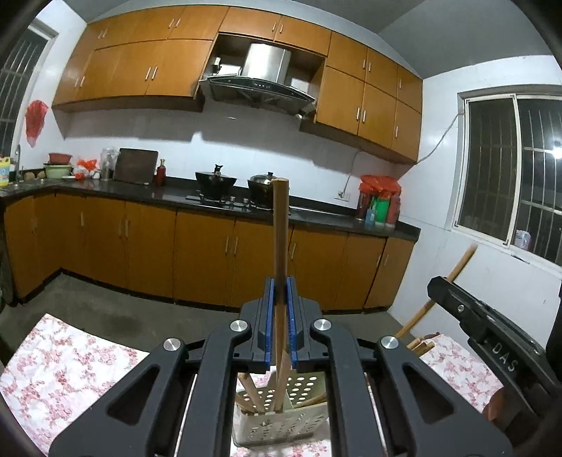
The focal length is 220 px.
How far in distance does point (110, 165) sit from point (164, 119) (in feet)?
2.134

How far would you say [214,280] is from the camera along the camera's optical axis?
4.657 ft

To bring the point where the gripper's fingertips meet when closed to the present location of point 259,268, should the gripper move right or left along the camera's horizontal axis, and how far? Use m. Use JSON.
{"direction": "left", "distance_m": 0.139}

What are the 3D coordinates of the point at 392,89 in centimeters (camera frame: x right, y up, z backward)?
(106.2, 130.9, -153.1)

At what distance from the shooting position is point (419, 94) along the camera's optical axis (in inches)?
62.70

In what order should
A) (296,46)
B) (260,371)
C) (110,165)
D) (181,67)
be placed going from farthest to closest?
1. (110,165)
2. (296,46)
3. (181,67)
4. (260,371)

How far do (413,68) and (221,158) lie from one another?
87.98 inches

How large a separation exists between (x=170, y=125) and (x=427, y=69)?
8.578 ft

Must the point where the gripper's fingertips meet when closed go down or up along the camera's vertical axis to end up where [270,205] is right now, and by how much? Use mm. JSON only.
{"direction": "up", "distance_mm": 204}

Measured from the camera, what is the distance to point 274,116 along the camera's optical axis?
177.3 cm

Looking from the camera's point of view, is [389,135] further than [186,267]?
Yes

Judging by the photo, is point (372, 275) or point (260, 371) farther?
point (372, 275)

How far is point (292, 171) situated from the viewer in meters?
1.925

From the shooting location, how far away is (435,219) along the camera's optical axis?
60.15 inches

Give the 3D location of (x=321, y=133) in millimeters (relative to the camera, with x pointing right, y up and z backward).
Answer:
(365, 845, -1780)

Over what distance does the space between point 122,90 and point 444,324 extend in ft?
10.254

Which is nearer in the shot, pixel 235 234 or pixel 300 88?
pixel 235 234

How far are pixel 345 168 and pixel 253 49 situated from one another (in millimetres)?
1408

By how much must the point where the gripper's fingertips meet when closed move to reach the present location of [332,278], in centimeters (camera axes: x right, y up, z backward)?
(40.1, -34.7, -147.2)

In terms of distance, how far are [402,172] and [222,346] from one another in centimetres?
240.5

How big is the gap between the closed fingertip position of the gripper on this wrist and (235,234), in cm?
126.8

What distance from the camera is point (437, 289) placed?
130 millimetres

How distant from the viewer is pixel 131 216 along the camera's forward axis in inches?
46.46

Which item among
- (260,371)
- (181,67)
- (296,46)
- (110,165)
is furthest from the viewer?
(110,165)

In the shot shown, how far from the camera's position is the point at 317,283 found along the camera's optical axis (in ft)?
5.207

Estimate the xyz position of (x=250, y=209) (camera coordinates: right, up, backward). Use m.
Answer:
(-0.198, 0.126, -1.421)

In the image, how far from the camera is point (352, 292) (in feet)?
5.538
